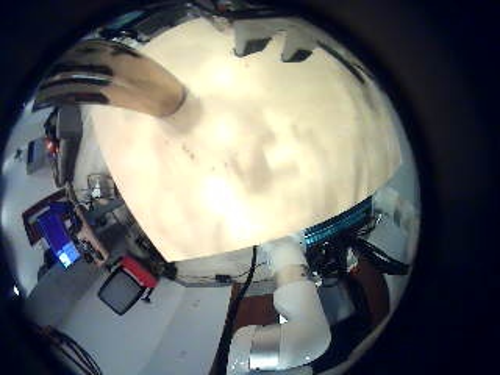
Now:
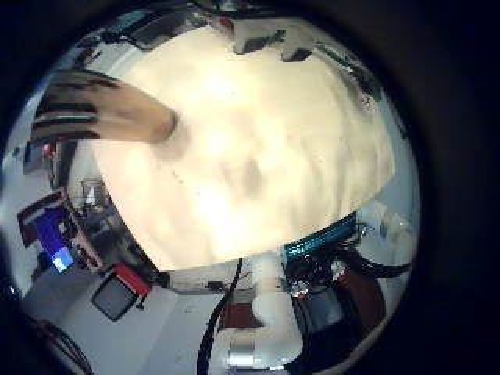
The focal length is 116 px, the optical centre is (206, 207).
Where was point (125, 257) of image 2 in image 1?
[132, 249]
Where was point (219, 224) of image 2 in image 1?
[236, 204]
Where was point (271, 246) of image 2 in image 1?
[292, 230]
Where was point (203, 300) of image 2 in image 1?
[210, 293]
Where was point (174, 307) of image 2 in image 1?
[181, 300]
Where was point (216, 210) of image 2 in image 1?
[233, 187]
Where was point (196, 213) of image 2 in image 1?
[209, 192]
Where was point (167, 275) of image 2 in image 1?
[175, 268]
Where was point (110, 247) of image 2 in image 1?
[116, 240]
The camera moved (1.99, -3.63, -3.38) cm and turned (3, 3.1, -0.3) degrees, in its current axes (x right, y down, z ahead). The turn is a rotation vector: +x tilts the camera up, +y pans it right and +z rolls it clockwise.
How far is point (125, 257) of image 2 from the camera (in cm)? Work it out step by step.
In image 1: (132, 249)
Lens distortion: too large to triangulate
Depth by eye ≈ 175.2 cm
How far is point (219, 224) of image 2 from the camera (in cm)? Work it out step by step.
In image 1: (236, 204)
Lens distortion: small
With the camera's turn undone = (236, 204) rotated by (-3, -3.1, 0.3) degrees = (229, 210)
Parallax in y = 210 − 224 = -14 px
Pixels from centre = 210 − 207 = 3 px
Depth = (focal length × move down − pixels from centre × move ahead) / parallax = (116 × (-3.63) − 3 × (-3.38)) / (-14) = (-421.08 − (-10.14)) / (-14) = -410.94 / (-14) = 29.4 cm
